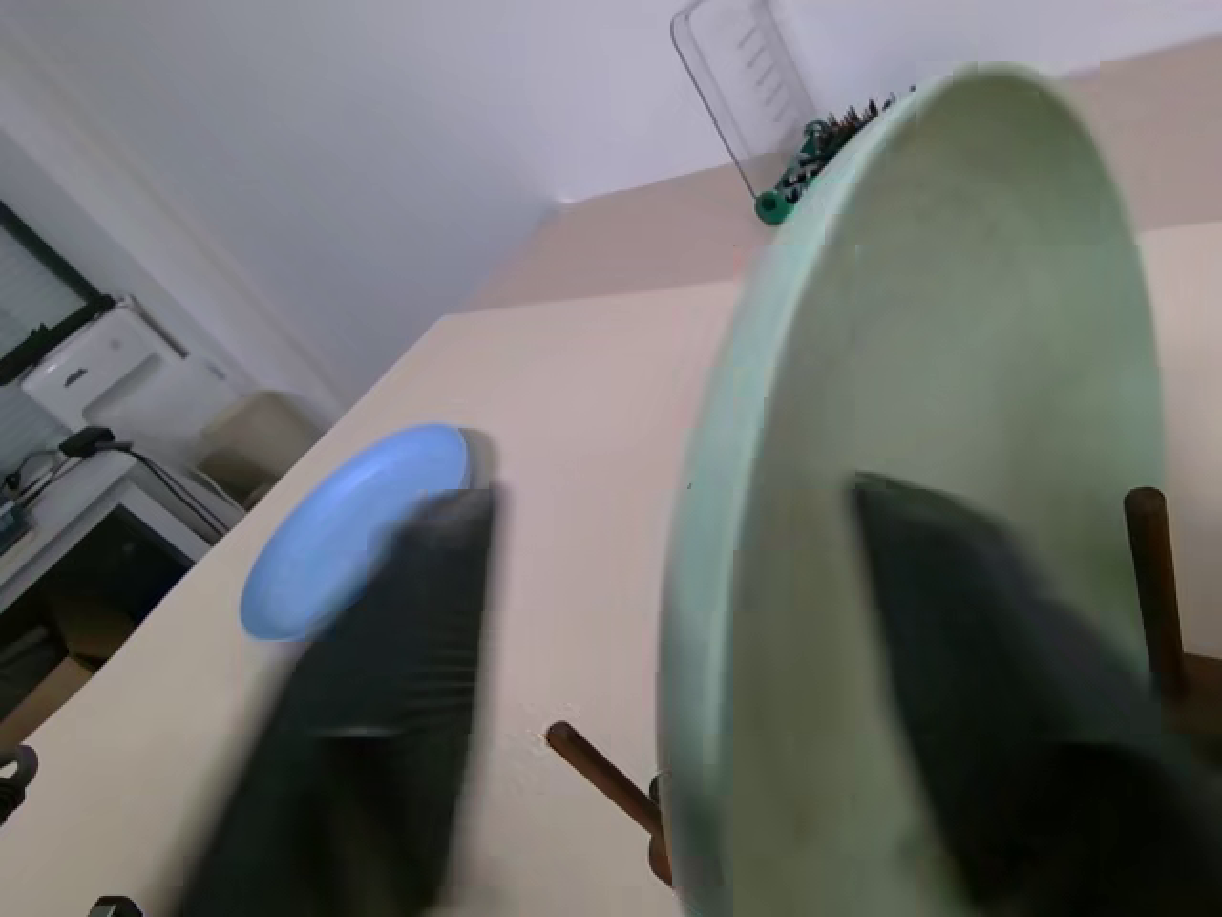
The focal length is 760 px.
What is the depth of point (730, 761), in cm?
8.1
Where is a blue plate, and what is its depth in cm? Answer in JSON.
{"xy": [325, 549], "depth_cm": 56.6}
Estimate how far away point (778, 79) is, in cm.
61.2
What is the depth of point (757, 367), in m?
0.085
